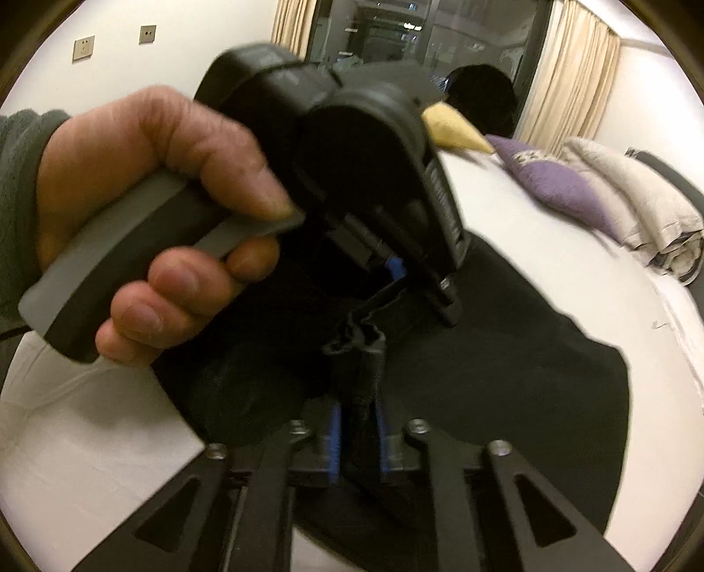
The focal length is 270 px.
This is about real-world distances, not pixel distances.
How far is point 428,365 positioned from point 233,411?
0.121m

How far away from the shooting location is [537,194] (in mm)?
511

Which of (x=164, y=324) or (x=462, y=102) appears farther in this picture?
(x=462, y=102)

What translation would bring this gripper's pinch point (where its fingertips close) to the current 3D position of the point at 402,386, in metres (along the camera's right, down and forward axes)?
(0.030, 0.013, 0.025)

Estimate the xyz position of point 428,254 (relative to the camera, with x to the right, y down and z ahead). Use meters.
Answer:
(0.037, -0.023, 0.123)

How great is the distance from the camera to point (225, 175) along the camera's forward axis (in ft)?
0.253

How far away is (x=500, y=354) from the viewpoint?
0.571 feet

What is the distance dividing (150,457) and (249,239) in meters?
0.153

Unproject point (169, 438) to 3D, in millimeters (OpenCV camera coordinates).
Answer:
(-114, 86, 127)

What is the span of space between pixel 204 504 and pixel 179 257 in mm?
80

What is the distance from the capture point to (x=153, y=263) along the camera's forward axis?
79mm

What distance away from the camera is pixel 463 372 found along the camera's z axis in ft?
0.537

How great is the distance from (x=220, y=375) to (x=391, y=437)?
10.5 centimetres

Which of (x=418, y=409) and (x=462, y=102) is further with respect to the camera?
(x=462, y=102)

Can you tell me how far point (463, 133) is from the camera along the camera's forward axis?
21.73 inches

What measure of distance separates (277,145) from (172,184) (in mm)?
45

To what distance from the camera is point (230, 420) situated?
12.9 cm

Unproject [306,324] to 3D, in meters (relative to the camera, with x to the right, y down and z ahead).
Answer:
(-0.028, 0.014, 0.171)

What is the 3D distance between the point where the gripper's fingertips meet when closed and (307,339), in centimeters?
4.8

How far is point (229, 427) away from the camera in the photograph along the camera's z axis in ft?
0.416

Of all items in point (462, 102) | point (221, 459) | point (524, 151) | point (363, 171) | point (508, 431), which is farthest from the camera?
point (462, 102)

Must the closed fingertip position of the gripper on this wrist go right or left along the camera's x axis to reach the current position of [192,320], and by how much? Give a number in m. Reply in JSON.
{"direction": "left", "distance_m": 0.063}

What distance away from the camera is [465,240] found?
0.120 metres

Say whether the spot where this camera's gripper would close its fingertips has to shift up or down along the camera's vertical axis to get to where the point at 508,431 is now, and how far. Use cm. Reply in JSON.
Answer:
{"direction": "down", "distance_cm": 4.4}

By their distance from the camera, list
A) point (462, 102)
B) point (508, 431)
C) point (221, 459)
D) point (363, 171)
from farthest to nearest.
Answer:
point (462, 102)
point (508, 431)
point (363, 171)
point (221, 459)

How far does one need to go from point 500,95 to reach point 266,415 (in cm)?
218.3

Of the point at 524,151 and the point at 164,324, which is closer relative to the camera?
the point at 164,324
